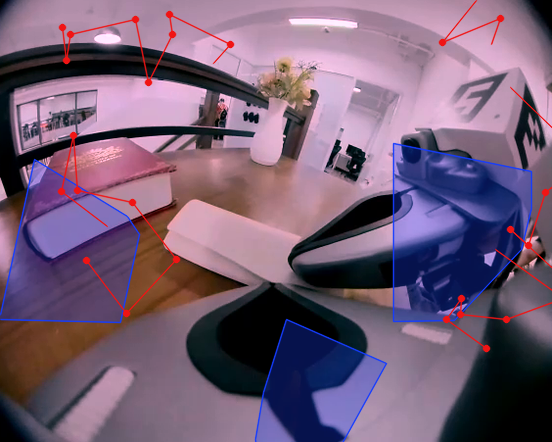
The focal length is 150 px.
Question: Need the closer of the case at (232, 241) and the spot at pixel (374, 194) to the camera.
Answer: The spot at pixel (374, 194) is closer.

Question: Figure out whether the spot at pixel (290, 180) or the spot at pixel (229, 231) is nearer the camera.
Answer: The spot at pixel (229, 231), I think.

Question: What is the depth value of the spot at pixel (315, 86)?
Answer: Its depth is about 227.8 cm.

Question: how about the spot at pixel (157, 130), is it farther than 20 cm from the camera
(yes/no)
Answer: Yes.

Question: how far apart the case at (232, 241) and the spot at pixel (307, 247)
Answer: About 7.2 cm apart.

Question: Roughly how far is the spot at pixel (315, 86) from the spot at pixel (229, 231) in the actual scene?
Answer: 355.2 cm

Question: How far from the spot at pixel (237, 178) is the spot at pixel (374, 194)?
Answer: Around 26.4 cm.

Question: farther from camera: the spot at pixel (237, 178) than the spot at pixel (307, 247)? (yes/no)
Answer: Yes.

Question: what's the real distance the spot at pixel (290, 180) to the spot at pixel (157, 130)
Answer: The distance is about 44.2 cm.

